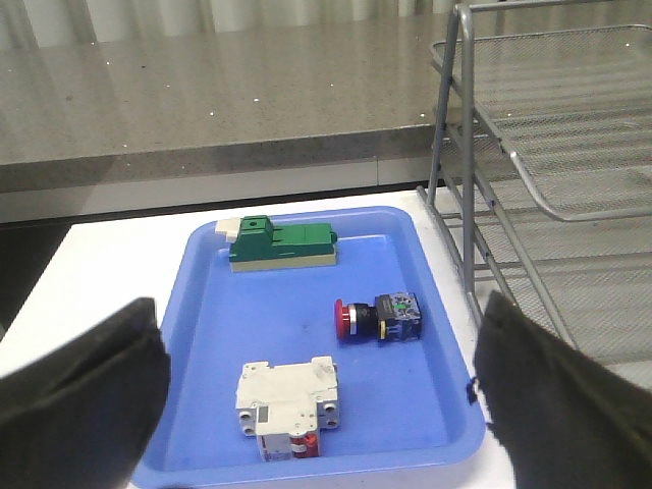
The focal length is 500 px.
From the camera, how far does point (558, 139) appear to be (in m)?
0.439

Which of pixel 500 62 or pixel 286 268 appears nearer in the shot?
pixel 286 268

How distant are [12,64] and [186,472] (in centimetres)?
100.3

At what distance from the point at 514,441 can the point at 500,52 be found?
0.585m

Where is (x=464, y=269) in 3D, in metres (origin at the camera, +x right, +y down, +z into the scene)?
(0.134, 0.046, 0.488)

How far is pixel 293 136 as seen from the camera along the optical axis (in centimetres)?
63.5

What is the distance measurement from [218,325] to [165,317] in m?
0.052

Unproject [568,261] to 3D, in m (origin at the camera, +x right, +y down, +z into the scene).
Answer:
(0.250, 0.041, 0.520)

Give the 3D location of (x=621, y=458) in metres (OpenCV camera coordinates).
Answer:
(0.039, 0.032, 0.067)

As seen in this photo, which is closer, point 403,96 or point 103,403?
point 103,403

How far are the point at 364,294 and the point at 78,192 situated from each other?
1.331ft

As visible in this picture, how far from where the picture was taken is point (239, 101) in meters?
0.757

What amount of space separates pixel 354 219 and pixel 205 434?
0.951 ft

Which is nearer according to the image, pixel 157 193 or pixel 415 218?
pixel 415 218

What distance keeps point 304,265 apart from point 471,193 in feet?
0.663

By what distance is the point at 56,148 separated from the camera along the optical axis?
654 millimetres

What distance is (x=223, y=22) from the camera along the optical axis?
1124mm

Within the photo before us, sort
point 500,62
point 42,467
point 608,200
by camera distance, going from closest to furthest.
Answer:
point 42,467, point 608,200, point 500,62

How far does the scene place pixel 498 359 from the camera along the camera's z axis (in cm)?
10.2

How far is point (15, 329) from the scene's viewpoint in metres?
0.512

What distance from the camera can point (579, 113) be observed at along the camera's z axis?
1.573 feet

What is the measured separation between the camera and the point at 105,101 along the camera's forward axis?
2.614 ft

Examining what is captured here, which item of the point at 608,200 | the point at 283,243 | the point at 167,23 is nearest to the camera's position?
the point at 608,200
